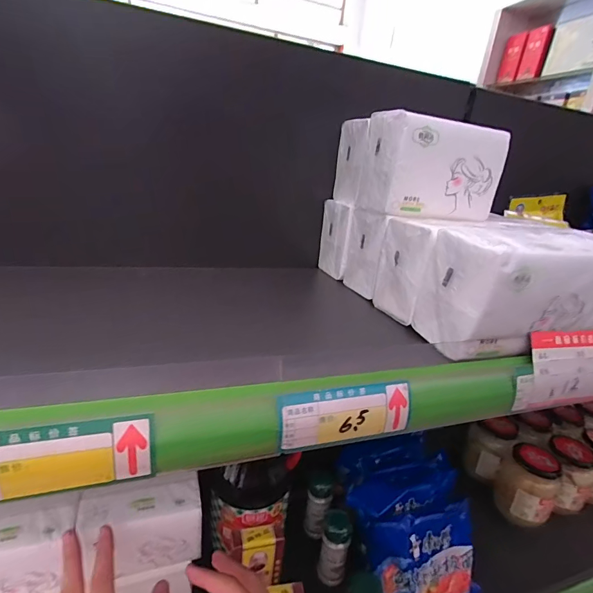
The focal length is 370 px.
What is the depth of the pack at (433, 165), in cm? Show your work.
Opposite edges: (366, 157), (500, 179)
Actual span ≈ 13.6 cm
Span in the image = √((500 − 366)² + (179 − 157)²) = 136 px
Distance from the camera = focal length × actual span ÷ span in the image = 370 × 13.6 ÷ 136 = 37.0 cm
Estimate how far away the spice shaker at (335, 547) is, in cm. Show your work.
Opposite edges: (340, 509), (329, 586)
Actual span ≈ 10.2 cm
Span in the image = √((340 − 329)² + (586 − 509)²) = 78 px
Distance from the camera = focal length × actual span ÷ span in the image = 370 × 10.2 ÷ 78 = 48.4 cm
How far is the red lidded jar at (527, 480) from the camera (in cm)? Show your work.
Opposite edges: (527, 443), (527, 527)
Actual span ≈ 13.8 cm
Span in the image = 527 − 443 = 84 px
Distance from the camera = focal length × actual span ÷ span in the image = 370 × 13.8 ÷ 84 = 60.8 cm
